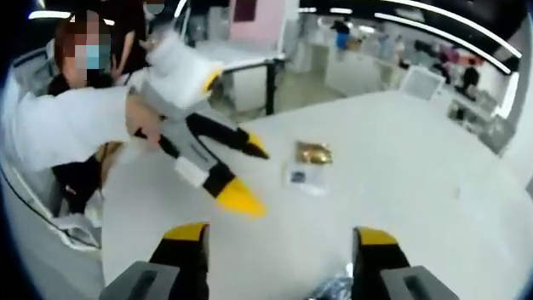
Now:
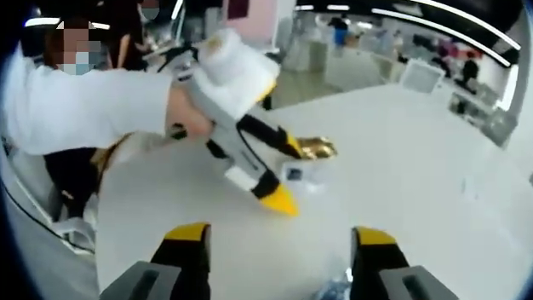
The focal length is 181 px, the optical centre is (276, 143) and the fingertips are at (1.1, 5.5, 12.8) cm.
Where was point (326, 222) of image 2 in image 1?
[327, 222]
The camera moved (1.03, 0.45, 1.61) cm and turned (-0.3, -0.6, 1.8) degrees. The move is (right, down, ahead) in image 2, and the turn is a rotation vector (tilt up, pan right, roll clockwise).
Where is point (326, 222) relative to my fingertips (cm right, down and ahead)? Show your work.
Same point in image 1: (327, 222)
Lens distortion: small
Without the rotation = (327, 222) rotated by (0.3, 0.6, -1.8) degrees = (331, 219)
Parallax in x = 331 - 326 = 5 px, too small to triangulate
Depth by eye ≈ 19.6 cm
Right of the camera ≈ 5.9 cm
Down from the camera ≈ 9.4 cm
From the fingertips = (right, down, depth) - fingertips = (5.9, 9.4, 19.6) - (1.1, 5.5, 12.8) = (4.8, 3.9, 6.8) cm
If I closed now, would that point be between the fingertips? no
